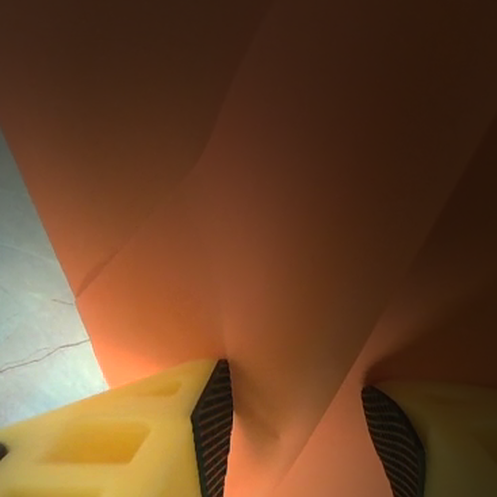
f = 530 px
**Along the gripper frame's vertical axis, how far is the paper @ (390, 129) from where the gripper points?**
From the hand camera's perspective, the paper @ (390, 129) is offset from the gripper centerline by 0.05 m up.

